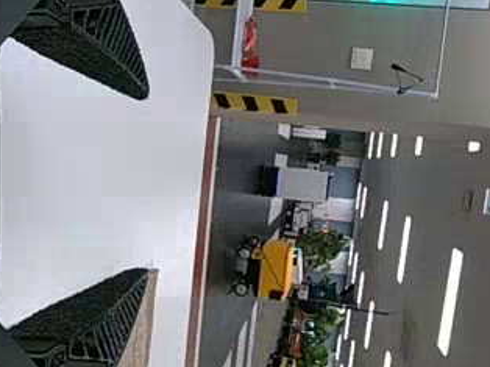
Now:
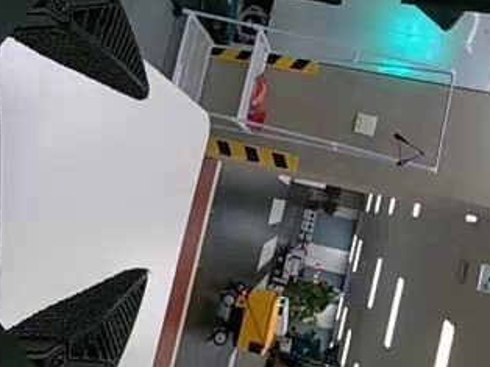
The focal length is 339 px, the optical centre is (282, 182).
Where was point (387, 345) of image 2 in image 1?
[400, 280]
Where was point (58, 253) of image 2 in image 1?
[104, 147]
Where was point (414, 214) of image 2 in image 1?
[416, 153]
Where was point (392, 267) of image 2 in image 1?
[399, 208]
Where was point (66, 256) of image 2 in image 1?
[110, 152]
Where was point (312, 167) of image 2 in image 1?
[312, 109]
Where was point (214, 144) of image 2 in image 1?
[211, 97]
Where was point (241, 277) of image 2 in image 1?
[253, 231]
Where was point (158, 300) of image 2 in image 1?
[189, 215]
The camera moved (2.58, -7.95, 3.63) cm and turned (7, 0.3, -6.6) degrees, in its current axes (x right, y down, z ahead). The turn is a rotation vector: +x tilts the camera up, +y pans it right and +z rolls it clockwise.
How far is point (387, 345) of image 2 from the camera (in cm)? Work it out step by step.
Same point in image 1: (400, 280)
Lens distortion: small
Corrected for the turn = (400, 280) rotated by (-7, -0.3, 6.6) degrees = (388, 340)
Disparity in y = 340 - 345 = -5 px, too small to triangulate
Depth: about 609.1 cm
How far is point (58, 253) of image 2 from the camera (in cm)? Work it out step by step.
Same point in image 1: (104, 147)
Lens distortion: small
Corrected for the turn = (104, 147) rotated by (-7, -0.3, 6.6) degrees = (106, 168)
Disparity in y = 168 - 253 = -85 px
Pixels from centre = 168 - 182 = -14 px
Depth = (focal length * move down - pixels from centre * move ahead) / disparity = (339 * (-7.95) - (-14) * 3.63) / (-85) = (-2695.05 - (-50.82)) / (-85) = -2644.23 / (-85) = 31.1 cm
